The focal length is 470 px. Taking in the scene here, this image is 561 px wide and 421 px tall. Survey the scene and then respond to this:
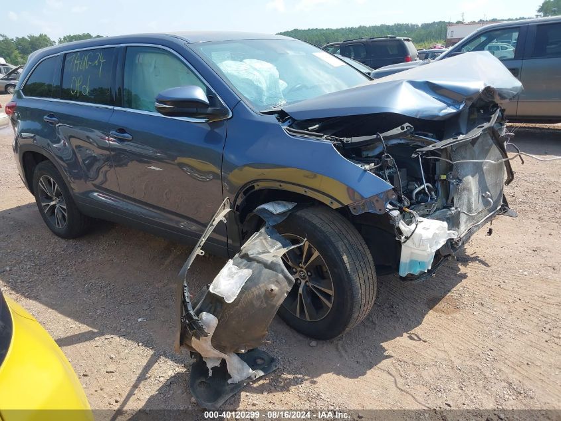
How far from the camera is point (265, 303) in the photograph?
251cm

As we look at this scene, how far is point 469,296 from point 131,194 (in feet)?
8.95

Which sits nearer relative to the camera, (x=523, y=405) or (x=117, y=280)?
(x=523, y=405)

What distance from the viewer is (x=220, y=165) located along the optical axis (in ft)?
10.1

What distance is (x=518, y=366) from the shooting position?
2.70 m

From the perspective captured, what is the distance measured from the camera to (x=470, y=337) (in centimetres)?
297

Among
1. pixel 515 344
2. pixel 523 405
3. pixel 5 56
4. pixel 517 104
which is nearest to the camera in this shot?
pixel 523 405

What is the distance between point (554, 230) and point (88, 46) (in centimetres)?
458

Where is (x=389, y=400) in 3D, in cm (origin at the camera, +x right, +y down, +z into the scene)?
(60, 103, 254)

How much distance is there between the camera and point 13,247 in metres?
4.80

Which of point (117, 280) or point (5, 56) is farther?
point (5, 56)

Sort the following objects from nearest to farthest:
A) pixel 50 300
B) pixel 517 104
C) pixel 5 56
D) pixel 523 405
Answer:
1. pixel 523 405
2. pixel 50 300
3. pixel 517 104
4. pixel 5 56

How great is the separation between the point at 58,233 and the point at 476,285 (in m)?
4.00

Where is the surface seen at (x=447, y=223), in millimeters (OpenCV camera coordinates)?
(1059, 80, 2956)

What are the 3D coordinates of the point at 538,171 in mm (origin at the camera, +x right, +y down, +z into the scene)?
(3337, -507, 6030)

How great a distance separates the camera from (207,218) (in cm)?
331

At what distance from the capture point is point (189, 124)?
3.27 metres

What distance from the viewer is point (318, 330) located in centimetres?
295

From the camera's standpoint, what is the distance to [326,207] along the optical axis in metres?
2.89

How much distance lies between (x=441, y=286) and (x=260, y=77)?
82.1 inches

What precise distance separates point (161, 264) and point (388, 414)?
2.47 metres

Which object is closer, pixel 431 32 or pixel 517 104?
pixel 517 104

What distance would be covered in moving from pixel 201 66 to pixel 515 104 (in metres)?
6.30
